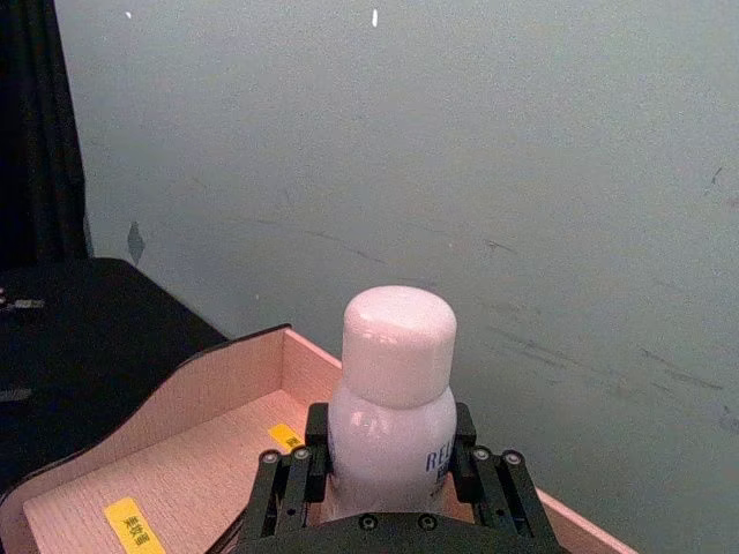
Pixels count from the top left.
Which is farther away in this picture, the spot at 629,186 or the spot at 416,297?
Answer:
The spot at 629,186.
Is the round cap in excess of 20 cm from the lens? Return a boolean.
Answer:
False
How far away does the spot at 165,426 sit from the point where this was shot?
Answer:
29.8 cm.
